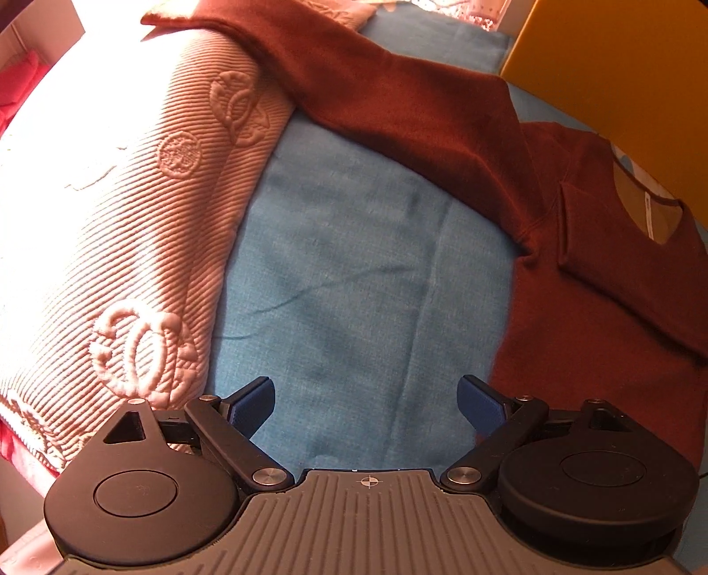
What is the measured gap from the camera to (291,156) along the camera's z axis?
0.810ft

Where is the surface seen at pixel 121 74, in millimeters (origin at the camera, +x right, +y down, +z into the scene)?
(-172, -161, 145)

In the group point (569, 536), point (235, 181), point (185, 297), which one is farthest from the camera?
point (235, 181)

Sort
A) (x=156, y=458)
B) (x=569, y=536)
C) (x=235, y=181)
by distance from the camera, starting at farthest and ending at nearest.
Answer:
(x=235, y=181) > (x=156, y=458) > (x=569, y=536)

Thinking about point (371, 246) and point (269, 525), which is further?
point (371, 246)

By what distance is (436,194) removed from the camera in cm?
26.0

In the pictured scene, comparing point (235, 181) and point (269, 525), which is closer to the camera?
point (269, 525)

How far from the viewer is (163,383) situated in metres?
0.162

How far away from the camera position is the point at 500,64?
30.9 cm

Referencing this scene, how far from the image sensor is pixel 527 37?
9.83 inches

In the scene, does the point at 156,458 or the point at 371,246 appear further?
the point at 371,246

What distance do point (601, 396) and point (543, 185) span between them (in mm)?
205

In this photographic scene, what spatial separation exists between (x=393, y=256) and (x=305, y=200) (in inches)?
3.14

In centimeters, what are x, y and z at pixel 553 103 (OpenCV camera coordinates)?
(23.7, -24.6, 30.9)

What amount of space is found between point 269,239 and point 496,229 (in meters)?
0.183

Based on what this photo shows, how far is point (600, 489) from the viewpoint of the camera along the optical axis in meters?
0.045

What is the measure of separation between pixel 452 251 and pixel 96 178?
0.253 m

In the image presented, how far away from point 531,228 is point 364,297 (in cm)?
15.5

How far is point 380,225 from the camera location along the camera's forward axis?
0.801 feet

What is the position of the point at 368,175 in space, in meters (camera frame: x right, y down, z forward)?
(0.004, -0.100, 0.253)

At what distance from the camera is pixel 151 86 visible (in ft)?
0.503

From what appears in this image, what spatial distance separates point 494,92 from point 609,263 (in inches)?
7.97

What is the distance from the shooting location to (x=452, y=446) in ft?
0.697
